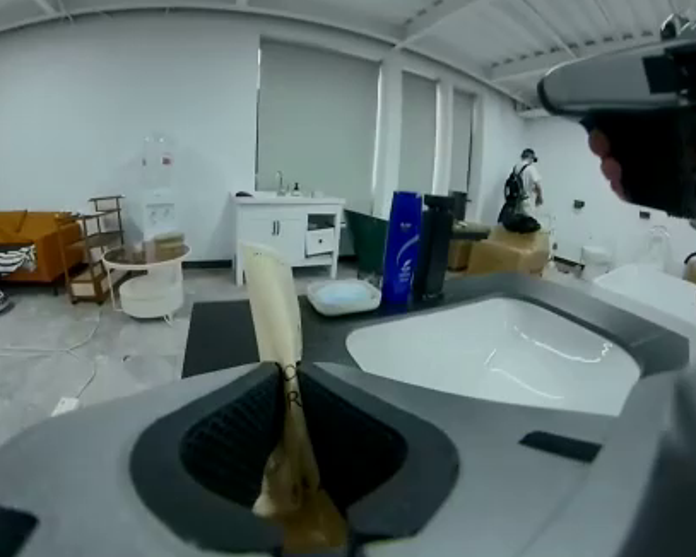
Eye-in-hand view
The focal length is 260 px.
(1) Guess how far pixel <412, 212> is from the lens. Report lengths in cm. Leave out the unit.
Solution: 41.3
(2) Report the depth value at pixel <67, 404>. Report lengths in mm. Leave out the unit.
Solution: 716
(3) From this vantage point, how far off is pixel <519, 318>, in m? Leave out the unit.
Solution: 0.497
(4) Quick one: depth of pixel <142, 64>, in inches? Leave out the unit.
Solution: 55.9
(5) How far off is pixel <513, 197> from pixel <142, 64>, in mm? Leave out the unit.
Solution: 5325
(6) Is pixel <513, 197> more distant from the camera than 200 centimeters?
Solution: Yes
